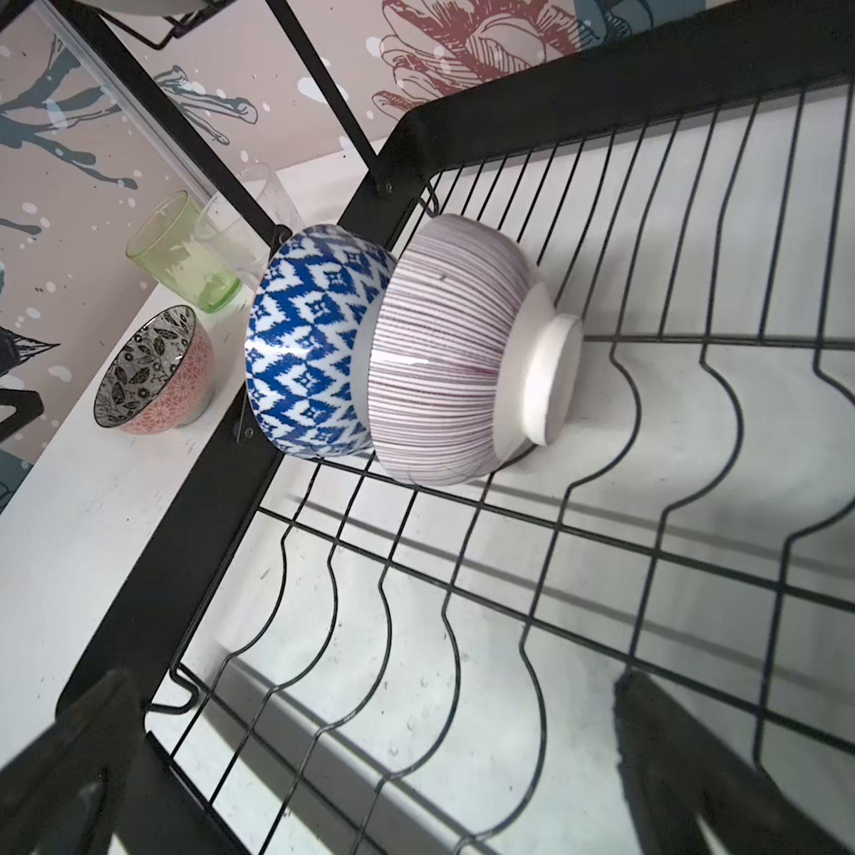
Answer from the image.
Measured against the claw, the striped bowl at (475, 351) lies right.
To line up on the striped bowl at (475, 351), the camera view shows the gripper should go up.
Looking down the gripper's axis, the fingertips are behind the striped bowl at (475, 351) by ten centimetres.
The lateral offset of the blue-and-white bowl at (323, 286) from the gripper fingertips is two centimetres left.
Projected onto the approach axis, the distance from the fingertips to the blue-and-white bowl at (323, 286) comes to fifteen centimetres.
